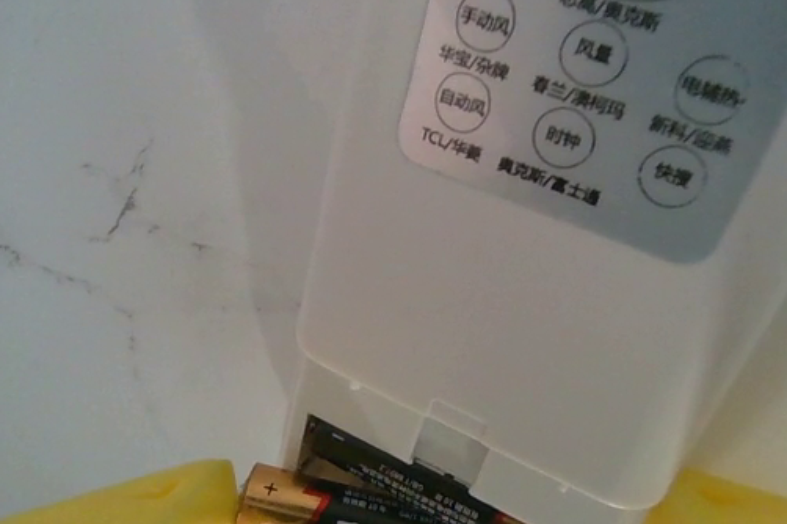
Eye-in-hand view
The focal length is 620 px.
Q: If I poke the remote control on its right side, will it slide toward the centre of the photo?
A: yes
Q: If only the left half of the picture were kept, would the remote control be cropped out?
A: yes
